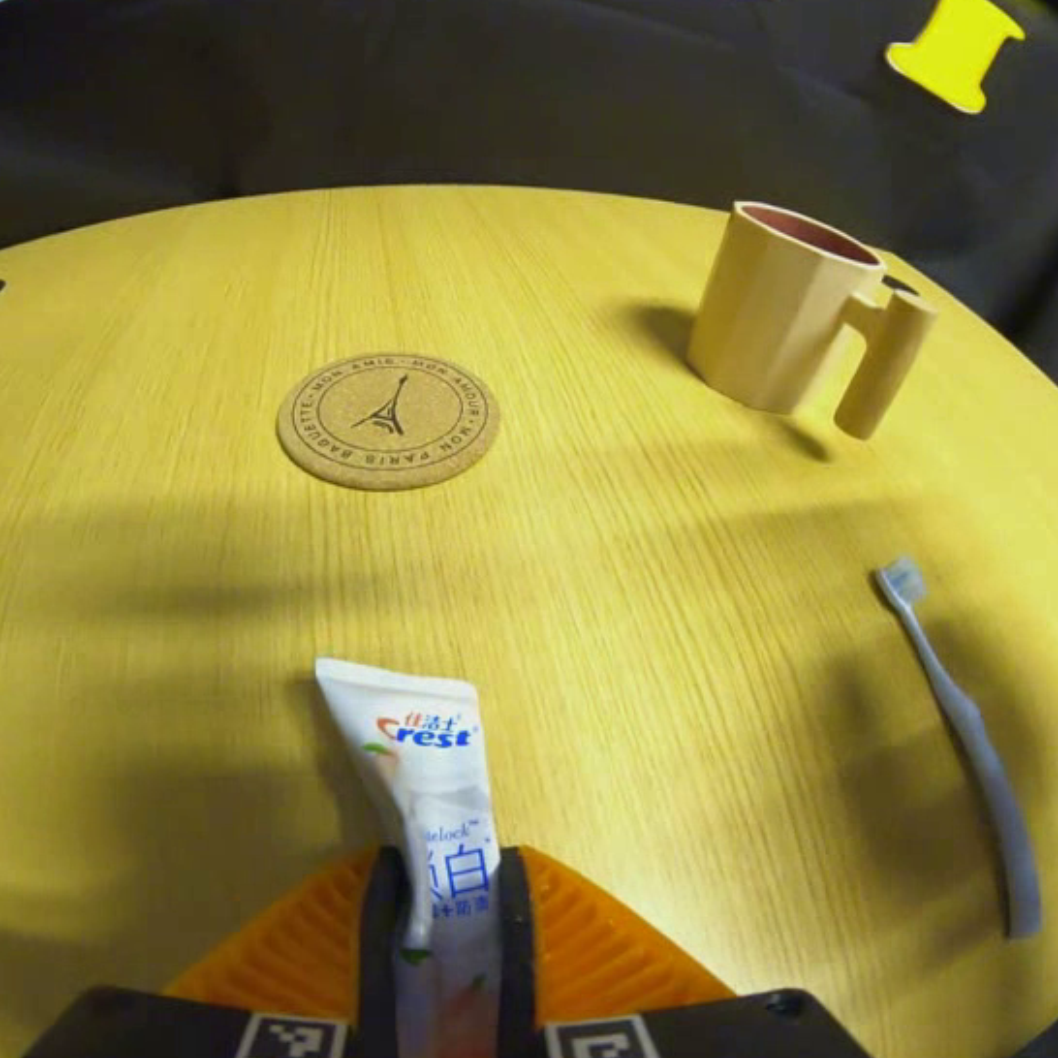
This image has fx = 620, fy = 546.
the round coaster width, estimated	3.6 inches
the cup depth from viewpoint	8.2 inches
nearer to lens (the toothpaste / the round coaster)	the toothpaste
